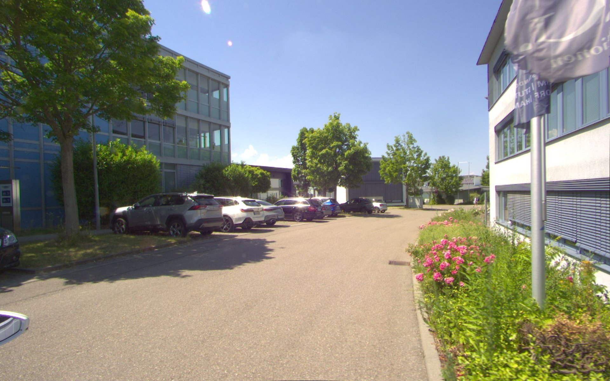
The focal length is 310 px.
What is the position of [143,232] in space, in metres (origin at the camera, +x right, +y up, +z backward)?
(-6.88, -1.49, -13.27)

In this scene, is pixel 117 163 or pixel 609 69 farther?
pixel 117 163

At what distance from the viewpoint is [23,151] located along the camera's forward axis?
49.0 ft

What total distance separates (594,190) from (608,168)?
0.81 metres

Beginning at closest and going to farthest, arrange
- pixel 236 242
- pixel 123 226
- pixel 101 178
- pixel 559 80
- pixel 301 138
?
pixel 559 80, pixel 236 242, pixel 123 226, pixel 101 178, pixel 301 138

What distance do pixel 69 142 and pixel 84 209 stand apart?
6183 millimetres

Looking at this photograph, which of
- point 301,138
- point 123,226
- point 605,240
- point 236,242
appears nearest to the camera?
point 605,240

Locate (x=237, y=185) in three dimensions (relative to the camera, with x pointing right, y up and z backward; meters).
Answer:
(-4.96, 0.78, -22.83)

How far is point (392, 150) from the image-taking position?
41.9 meters

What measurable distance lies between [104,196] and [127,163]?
1.86 m

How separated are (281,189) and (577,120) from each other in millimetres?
45357

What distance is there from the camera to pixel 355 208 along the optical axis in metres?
30.6

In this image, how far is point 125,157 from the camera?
50.1ft

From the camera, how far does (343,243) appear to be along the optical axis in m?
11.4

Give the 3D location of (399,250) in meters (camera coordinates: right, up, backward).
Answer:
(3.00, -1.66, -9.97)

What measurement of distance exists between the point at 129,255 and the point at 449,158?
64805mm

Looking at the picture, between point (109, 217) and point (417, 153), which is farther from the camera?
point (417, 153)

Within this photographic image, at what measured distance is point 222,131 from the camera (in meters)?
27.5

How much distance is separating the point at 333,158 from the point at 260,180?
8.49 meters

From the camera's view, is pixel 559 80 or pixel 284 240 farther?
pixel 284 240

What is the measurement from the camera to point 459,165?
60141 millimetres

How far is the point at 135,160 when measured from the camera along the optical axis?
15384 millimetres

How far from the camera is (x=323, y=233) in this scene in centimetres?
1411
